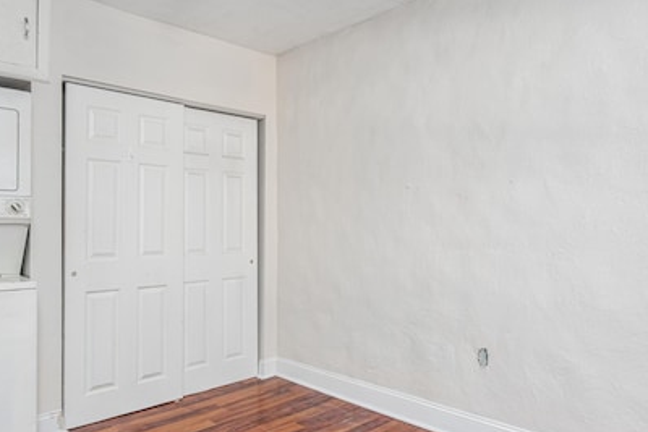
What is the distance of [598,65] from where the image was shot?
7.35 feet

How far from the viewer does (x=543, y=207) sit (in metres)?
2.44

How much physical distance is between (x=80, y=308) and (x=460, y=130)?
2587mm

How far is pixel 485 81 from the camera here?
106 inches

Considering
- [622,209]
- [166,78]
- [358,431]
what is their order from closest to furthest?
[622,209] < [358,431] < [166,78]

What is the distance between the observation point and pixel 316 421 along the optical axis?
10.1ft

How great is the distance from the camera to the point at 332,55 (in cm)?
360

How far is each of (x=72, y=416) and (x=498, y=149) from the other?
2.99 meters

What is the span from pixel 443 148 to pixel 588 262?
1.05m

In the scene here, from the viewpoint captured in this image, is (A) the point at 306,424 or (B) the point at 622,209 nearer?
(B) the point at 622,209

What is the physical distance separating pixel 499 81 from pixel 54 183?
8.81ft

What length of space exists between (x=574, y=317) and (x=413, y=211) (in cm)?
112

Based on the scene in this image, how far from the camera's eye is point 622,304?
2.16 metres

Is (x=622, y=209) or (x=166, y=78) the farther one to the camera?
(x=166, y=78)

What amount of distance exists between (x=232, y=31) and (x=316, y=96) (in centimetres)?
76

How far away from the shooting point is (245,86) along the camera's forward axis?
12.8ft

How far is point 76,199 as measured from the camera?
3.15m

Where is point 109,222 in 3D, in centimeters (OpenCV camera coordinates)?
(-140, 4, 328)

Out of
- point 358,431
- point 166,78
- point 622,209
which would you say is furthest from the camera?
point 166,78

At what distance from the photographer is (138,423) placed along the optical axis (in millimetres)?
3141

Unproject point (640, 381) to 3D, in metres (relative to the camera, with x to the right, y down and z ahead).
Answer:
(1.42, 0.74, 2.10)

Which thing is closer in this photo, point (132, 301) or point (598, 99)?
point (598, 99)

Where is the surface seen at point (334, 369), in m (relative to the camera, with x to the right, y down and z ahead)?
(0.09, 1.12, 3.56)
